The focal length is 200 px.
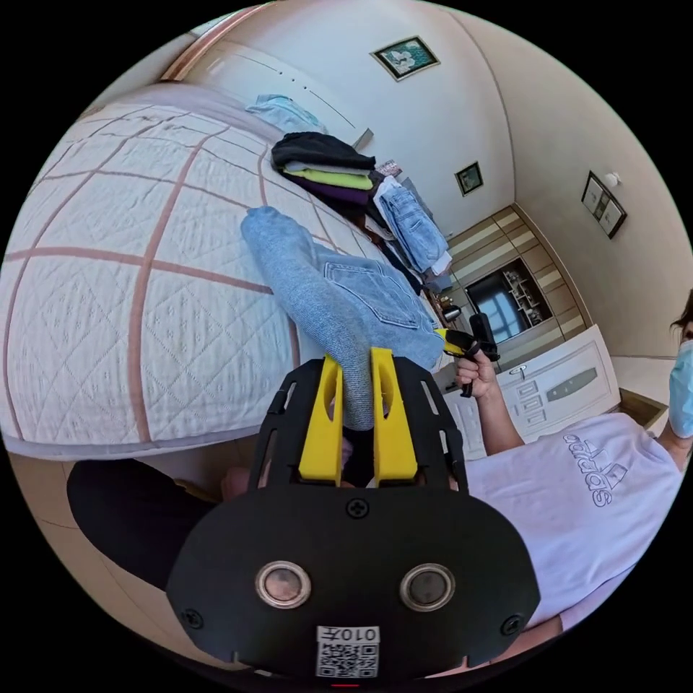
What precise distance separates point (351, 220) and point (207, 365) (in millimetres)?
890

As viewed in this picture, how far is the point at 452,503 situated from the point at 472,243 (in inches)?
210.47

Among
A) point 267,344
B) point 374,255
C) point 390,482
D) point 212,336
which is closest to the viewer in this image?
point 390,482

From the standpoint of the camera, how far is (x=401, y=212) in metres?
0.78

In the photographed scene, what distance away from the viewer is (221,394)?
21.2 cm

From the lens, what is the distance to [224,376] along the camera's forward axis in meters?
0.21

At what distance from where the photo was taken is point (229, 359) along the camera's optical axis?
0.22 meters

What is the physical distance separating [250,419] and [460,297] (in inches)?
189.47

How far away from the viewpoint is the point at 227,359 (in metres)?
0.22

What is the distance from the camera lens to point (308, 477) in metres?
0.06

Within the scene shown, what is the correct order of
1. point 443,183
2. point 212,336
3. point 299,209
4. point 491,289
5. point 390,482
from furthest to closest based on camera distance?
1. point 491,289
2. point 443,183
3. point 299,209
4. point 212,336
5. point 390,482

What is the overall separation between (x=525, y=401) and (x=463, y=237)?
3.90 metres

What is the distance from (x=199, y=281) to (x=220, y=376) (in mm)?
122

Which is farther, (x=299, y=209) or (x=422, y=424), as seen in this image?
(x=299, y=209)

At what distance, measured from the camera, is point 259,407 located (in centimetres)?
26.0

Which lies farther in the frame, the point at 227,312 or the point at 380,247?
the point at 380,247

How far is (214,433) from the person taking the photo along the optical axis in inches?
8.75

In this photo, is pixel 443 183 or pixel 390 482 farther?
pixel 443 183

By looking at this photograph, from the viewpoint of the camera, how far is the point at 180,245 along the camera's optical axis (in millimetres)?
190

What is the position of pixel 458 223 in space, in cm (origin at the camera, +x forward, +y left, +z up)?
(347.3, -237.2, 281.8)

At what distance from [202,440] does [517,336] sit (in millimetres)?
4867

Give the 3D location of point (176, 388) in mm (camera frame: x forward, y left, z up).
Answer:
(165, 181, -36)

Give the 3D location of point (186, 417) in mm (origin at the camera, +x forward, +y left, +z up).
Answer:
(180, 185, -72)
